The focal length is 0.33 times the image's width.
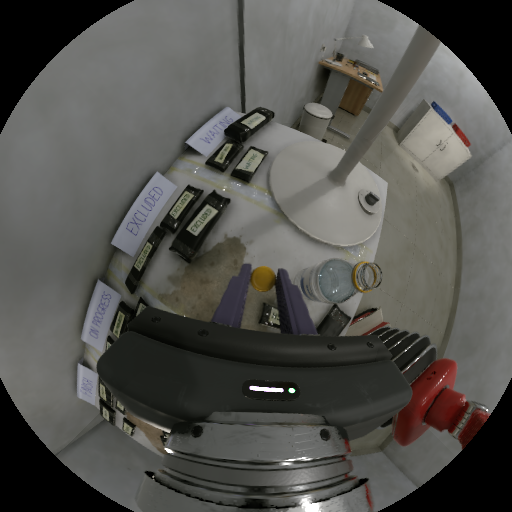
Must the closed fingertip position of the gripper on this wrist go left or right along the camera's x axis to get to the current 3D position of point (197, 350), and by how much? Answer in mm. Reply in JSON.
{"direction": "left", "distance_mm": 32}

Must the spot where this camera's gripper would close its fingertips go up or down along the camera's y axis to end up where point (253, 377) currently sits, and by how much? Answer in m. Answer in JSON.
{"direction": "down", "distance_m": 0.018}

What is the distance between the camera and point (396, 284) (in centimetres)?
109.4

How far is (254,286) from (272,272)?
0.027 m

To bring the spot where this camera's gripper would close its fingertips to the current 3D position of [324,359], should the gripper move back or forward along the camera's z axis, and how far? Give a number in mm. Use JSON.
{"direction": "back", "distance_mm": 148}

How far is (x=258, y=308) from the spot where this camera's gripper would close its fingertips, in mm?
150

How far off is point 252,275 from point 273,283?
0.026 metres

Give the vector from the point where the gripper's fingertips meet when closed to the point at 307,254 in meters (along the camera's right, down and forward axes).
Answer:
(0.101, -0.027, 0.148)

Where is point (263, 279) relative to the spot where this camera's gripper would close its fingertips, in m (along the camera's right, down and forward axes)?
(-0.001, 0.004, -0.007)

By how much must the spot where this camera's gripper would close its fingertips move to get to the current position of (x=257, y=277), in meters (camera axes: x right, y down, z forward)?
(-0.008, 0.002, -0.007)

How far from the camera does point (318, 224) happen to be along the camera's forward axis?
0.348 metres

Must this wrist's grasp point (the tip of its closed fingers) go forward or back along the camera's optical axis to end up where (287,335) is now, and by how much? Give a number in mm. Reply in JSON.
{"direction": "back", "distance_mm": 134}

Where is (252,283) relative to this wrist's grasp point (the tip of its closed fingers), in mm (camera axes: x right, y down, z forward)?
(-13, 9, -9)

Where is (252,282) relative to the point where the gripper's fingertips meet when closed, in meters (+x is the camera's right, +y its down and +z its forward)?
(-0.013, 0.008, -0.009)

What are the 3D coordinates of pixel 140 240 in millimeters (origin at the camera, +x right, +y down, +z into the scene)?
(-283, -38, 351)

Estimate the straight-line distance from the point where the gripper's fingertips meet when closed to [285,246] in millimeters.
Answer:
166

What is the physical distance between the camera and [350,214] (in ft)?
1.139

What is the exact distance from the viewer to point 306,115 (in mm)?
1038

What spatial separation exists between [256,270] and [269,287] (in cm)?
2.5

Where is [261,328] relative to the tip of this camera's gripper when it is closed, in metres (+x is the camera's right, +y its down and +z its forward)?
(0.002, 0.123, 0.118)
